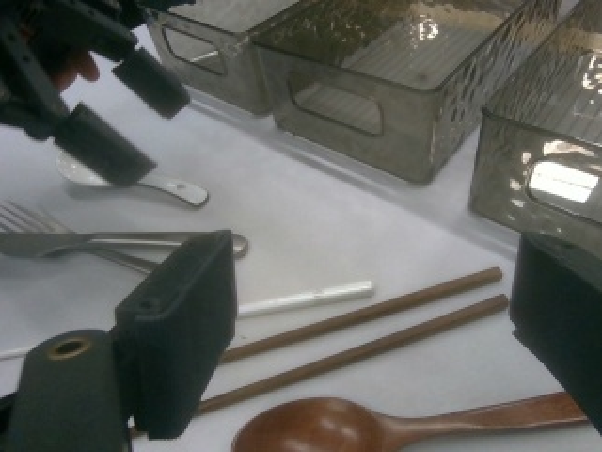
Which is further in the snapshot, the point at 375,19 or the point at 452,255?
the point at 375,19

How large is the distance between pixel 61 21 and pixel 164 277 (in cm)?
20.6

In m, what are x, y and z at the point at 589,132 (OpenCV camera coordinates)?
(0.221, -0.071, 0.293)

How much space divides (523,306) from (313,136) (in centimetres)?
26.1

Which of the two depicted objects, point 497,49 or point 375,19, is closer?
point 497,49

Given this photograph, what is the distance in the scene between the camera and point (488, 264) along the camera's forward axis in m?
0.236

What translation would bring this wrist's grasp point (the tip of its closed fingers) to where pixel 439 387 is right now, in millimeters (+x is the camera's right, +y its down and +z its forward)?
(50, 73, 85)

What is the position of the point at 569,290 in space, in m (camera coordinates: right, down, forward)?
(0.052, 0.013, 0.075)

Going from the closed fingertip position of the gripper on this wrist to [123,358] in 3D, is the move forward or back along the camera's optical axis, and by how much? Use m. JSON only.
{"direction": "back", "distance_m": 0.042}

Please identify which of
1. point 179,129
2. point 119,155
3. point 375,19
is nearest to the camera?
point 119,155

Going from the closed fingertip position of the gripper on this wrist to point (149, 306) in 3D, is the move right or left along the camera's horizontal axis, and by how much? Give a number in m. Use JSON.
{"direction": "left", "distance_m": 0.044}

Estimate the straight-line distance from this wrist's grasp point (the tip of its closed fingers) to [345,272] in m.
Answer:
0.141

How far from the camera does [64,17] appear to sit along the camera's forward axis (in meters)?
0.220

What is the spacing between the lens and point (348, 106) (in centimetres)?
30.3

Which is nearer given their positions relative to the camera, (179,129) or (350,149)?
(350,149)

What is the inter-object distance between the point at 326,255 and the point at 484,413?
4.96 inches

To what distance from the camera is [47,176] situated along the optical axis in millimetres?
366

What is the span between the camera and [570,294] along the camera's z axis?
0.075m

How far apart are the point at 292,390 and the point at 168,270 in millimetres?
149

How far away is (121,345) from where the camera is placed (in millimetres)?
70

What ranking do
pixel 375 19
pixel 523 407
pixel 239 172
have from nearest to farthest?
1. pixel 523 407
2. pixel 239 172
3. pixel 375 19

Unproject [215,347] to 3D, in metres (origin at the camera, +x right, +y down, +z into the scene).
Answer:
(-0.018, 0.026, 0.088)

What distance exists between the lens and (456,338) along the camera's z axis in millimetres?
210

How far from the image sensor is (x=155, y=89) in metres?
0.261

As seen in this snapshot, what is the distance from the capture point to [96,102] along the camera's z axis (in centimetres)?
43.7

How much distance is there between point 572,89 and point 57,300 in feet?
1.392

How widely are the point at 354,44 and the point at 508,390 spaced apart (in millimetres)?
345
